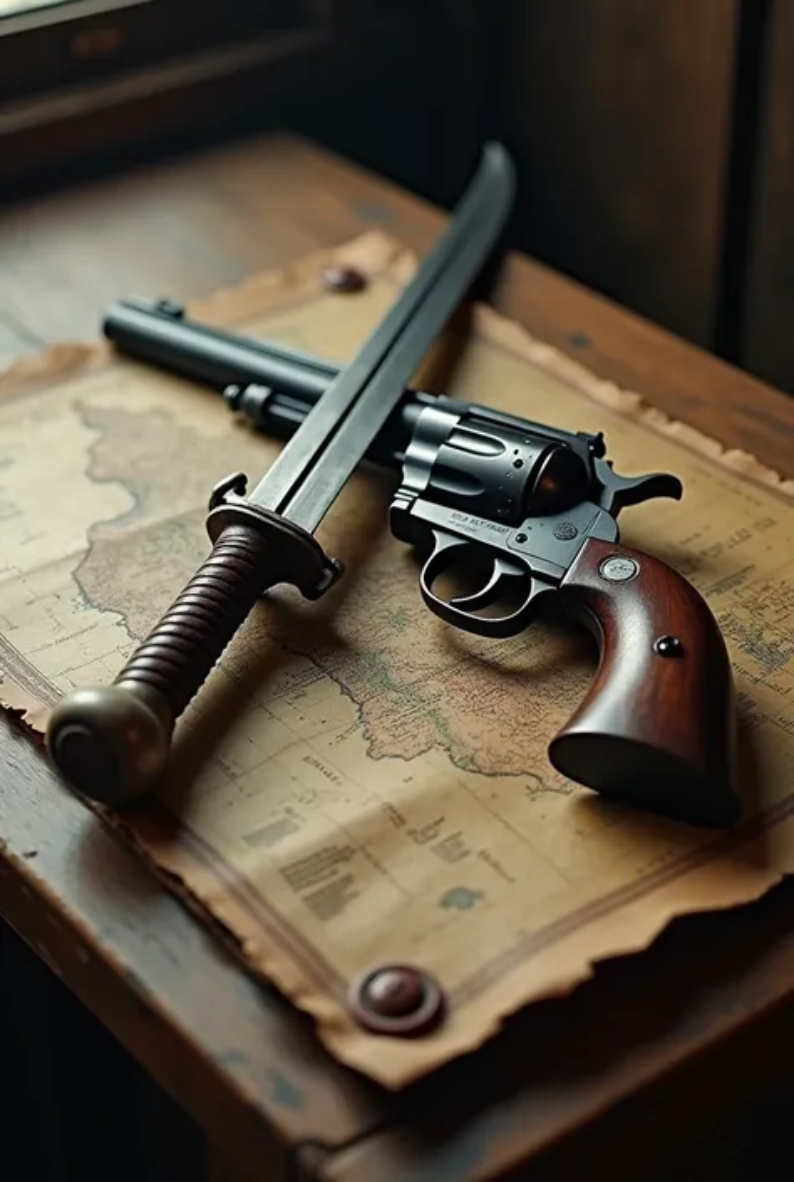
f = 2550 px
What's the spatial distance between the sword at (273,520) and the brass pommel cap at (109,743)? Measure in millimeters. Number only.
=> 118
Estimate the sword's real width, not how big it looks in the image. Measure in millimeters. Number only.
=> 51
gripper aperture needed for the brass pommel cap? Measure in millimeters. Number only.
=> 40
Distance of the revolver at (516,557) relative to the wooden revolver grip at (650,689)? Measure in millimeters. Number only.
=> 101
